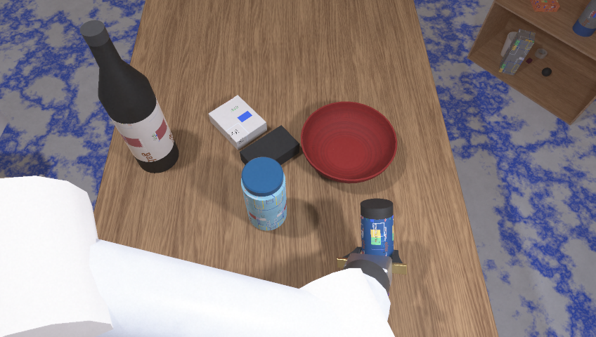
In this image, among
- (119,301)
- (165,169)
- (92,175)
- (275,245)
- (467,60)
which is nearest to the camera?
(119,301)

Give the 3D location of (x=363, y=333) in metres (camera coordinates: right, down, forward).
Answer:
(0.057, 0.144, 0.369)

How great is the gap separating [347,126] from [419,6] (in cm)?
166.3

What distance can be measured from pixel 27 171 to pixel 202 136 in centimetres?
124.0

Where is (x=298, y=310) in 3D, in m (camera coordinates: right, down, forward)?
(0.000, 0.119, 0.353)

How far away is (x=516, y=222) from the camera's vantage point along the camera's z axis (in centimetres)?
157.2

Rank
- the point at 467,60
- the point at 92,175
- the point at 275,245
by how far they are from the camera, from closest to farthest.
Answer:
the point at 275,245 → the point at 92,175 → the point at 467,60

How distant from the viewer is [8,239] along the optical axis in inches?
9.97

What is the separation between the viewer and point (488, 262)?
1493 mm

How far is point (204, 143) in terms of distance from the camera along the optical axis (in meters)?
0.806

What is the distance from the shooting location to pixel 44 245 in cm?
26.0

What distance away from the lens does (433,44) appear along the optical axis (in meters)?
2.050

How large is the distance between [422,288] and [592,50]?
4.729 feet

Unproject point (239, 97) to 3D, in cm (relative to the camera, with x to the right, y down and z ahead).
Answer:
(-11.5, -13.9, 82.9)

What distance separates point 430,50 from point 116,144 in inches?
65.33

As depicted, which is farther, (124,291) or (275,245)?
(275,245)

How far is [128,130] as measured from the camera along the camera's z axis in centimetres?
65.9

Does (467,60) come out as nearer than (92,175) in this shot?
No

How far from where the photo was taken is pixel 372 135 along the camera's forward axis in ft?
2.631

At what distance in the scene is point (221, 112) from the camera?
81.0cm

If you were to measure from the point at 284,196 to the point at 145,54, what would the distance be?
0.513 meters

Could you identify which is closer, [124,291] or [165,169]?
[124,291]

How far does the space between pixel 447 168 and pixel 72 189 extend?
0.650m
